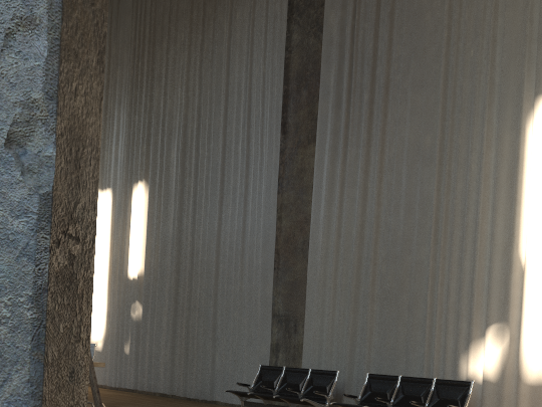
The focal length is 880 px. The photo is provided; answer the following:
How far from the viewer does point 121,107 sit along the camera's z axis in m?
19.9

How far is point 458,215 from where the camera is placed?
39.9ft

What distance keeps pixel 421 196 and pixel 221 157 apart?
4997mm

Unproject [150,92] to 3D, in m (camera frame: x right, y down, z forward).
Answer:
(-2.50, -2.22, 18.97)

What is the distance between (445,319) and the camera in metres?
12.1

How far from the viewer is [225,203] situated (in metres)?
16.4

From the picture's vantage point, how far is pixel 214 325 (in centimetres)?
1608

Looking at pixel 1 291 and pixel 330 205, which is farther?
pixel 330 205

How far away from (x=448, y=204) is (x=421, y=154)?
936 millimetres

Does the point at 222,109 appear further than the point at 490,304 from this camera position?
Yes

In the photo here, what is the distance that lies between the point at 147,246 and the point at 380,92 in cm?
671

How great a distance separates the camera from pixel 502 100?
11874mm

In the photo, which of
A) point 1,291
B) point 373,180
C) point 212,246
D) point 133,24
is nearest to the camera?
point 1,291

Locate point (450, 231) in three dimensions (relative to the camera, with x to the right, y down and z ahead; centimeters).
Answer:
(247, 39, 1226)

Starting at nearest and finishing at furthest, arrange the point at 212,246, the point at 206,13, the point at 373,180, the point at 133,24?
the point at 373,180
the point at 212,246
the point at 206,13
the point at 133,24

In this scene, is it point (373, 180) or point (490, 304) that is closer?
point (490, 304)

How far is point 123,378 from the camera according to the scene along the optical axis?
1838 cm

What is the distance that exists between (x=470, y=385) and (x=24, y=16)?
968 centimetres

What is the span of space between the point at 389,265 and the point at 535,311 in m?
2.60

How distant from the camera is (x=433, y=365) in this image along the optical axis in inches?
472

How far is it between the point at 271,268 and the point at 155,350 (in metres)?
3.76

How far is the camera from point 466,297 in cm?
1180

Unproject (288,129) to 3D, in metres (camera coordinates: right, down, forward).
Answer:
(0.30, -1.23, 15.56)
